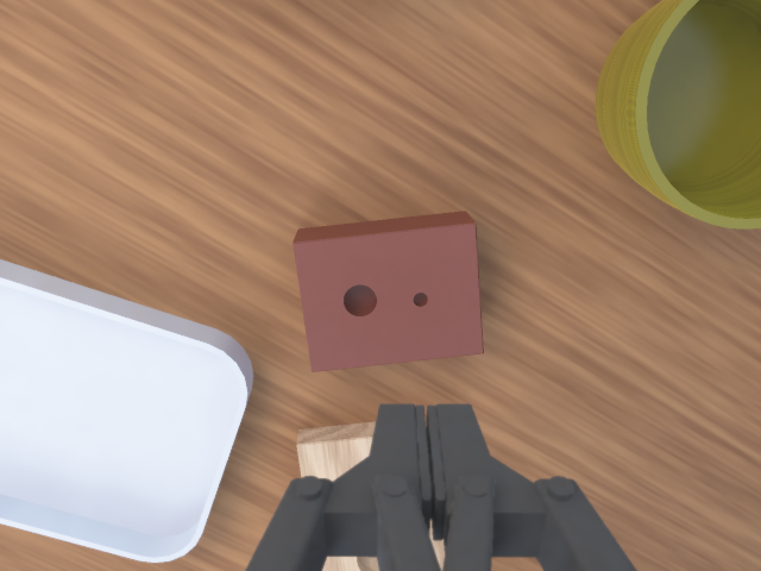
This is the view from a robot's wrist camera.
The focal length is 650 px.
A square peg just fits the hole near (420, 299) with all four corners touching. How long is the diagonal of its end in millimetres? 5
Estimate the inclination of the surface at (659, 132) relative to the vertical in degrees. 90
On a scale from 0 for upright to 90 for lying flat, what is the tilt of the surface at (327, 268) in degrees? 90
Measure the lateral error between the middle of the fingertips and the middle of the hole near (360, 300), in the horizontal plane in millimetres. 13
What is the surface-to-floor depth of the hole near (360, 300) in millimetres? 7
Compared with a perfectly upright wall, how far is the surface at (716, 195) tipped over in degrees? 8
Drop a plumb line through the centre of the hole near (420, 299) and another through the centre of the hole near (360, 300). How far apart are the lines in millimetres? 21
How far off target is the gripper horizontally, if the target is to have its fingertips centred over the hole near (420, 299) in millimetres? 8
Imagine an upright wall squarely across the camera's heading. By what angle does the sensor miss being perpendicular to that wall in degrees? 17
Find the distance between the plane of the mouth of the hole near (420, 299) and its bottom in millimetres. 4
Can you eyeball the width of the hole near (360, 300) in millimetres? 12
